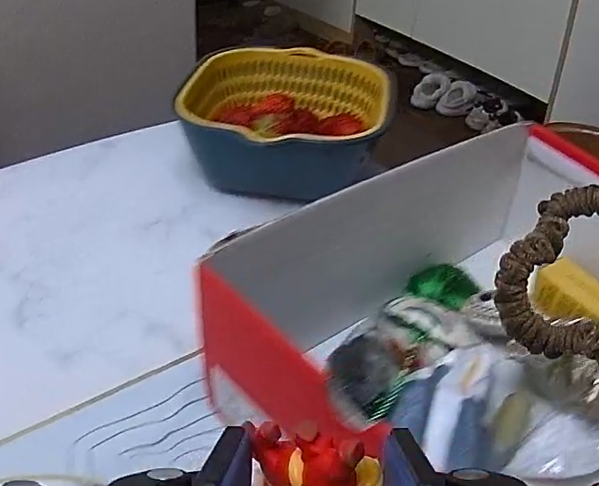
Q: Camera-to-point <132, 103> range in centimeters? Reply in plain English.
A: From the look of it, point <132, 103> is 139 cm from the camera.
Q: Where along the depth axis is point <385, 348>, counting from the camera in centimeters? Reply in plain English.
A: The picture puts point <385, 348> at a depth of 36 cm.
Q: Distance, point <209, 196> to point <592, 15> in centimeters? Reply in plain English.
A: Straight-line distance, point <209, 196> to point <592, 15>: 174 cm.
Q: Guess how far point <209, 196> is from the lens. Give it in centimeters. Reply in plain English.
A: Point <209, 196> appears at a camera distance of 55 cm.
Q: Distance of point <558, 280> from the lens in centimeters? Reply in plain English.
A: The camera is separated from point <558, 280> by 44 cm.
